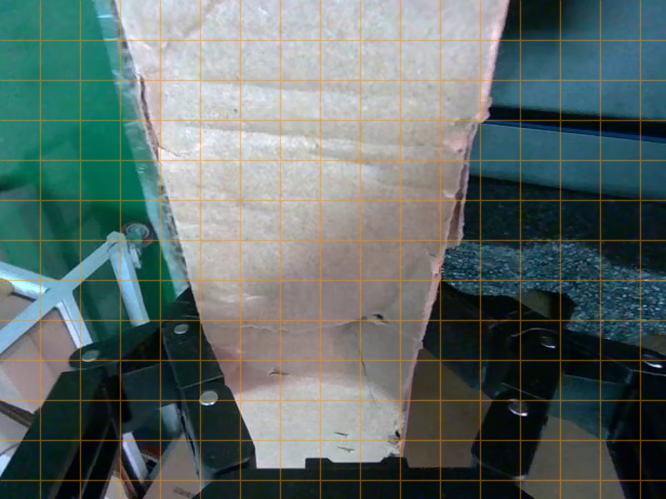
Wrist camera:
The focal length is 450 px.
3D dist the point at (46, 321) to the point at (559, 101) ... 1113mm.
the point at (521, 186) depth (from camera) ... 322mm.
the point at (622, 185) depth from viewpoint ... 304mm.
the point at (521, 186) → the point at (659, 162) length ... 77mm.
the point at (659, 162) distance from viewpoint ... 294mm.
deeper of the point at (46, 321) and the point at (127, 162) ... The point at (127, 162).
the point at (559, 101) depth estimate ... 312mm.
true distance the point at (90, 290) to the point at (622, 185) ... 1492mm.
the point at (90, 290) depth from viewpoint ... 1415mm.
